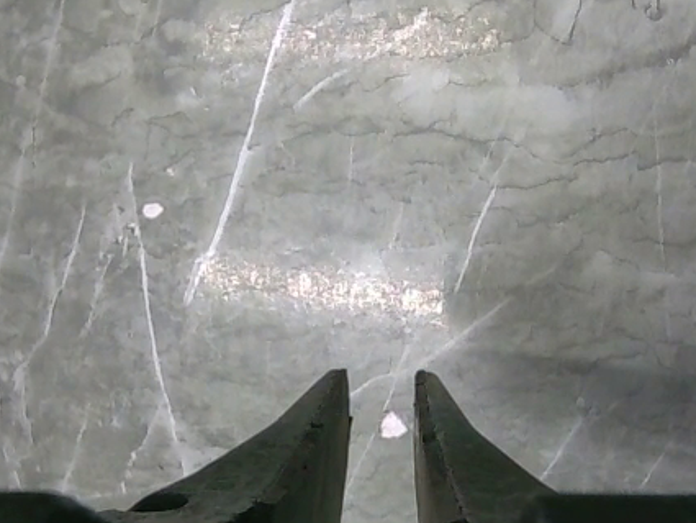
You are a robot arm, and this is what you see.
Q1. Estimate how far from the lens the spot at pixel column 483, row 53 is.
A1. about 17.1 cm

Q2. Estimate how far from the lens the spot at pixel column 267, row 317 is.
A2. about 21.2 cm

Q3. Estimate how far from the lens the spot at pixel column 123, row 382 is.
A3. about 24.1 cm

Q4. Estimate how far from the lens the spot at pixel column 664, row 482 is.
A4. about 17.0 cm

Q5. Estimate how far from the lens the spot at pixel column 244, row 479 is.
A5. about 8.4 cm

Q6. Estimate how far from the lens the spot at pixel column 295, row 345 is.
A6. about 21.0 cm

